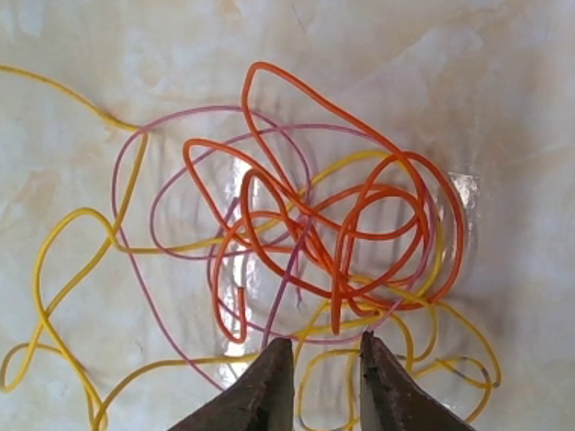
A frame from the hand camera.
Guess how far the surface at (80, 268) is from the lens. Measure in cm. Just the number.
23.7
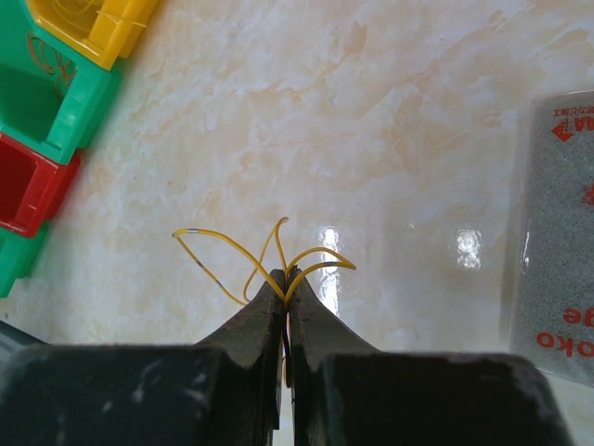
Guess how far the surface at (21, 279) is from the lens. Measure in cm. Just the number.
53.3
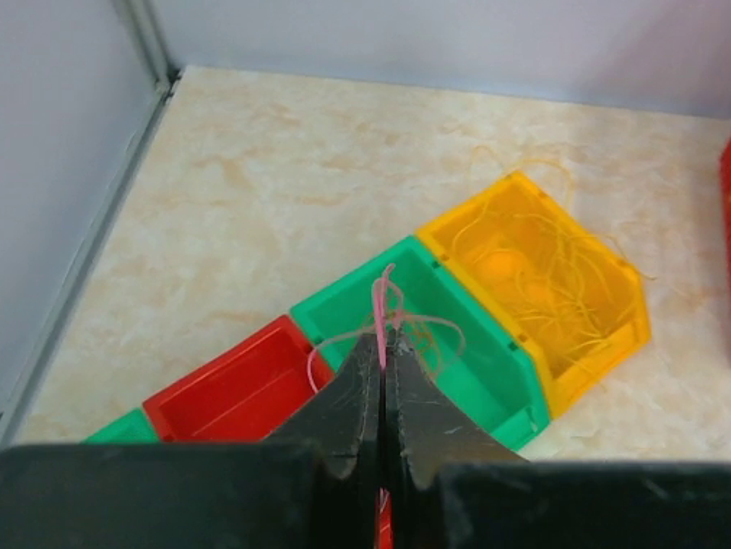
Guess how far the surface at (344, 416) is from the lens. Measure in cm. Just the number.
9.0
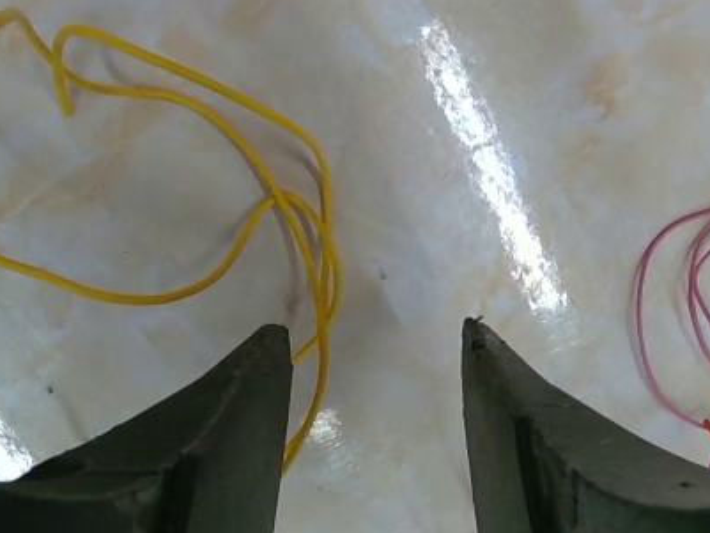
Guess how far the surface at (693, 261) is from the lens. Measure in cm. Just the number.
18.8
